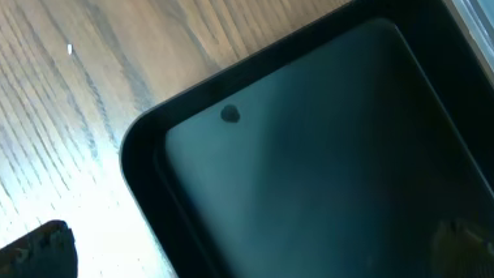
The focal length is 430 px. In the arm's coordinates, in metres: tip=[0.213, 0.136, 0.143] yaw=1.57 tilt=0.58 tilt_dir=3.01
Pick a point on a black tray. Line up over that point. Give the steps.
Black tray: at (299, 167)
Where the gripper would land: (227, 180)
Error right in the image ≈ 0.042 m
Error up in the image ≈ 0.008 m
Image right, in the arm's axes = (cos(yaw), sin(yaw)) = (cos(1.57), sin(1.57)) = (0.001, 1.000)
Image up, in the arm's axes = (-sin(yaw), cos(yaw)) = (-1.000, 0.001)
Move = error right · image right + error up · image up = 0.042 · (0.001, 1.000) + 0.008 · (-1.000, 0.001) = (-0.008, 0.042) m
Goal = tip + move = (0.213, 0.136) + (-0.008, 0.042) = (0.205, 0.178) m
Length of the move = √((-0.008)² + 0.042²) = 0.043 m
Lined up before the move (within 0.02 m)? 0.043 ≥ 0.02, so no
